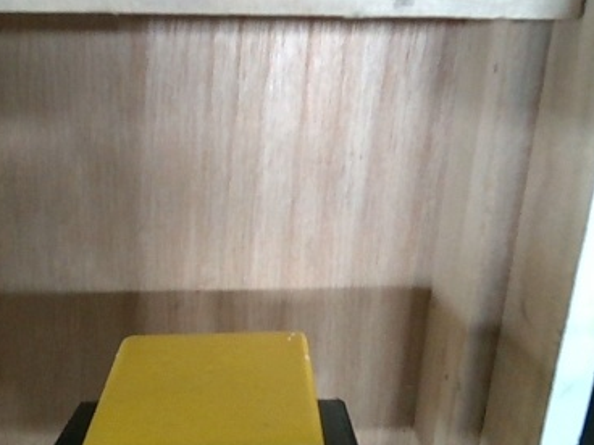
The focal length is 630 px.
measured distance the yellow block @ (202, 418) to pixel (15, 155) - 9 cm
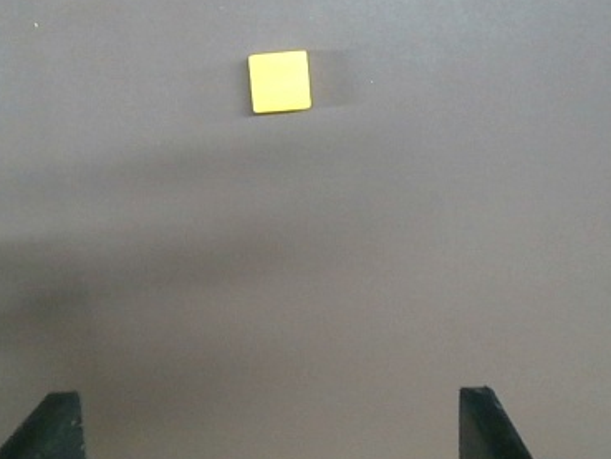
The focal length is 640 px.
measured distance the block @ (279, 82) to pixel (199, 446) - 39 cm
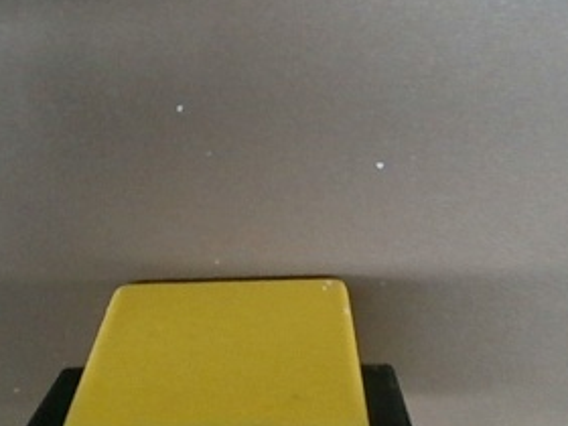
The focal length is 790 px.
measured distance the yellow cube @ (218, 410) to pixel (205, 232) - 4 cm
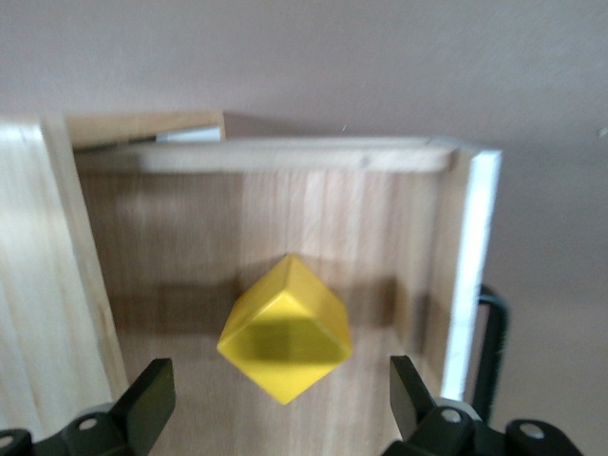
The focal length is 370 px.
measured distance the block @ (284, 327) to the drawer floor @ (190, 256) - 7 cm
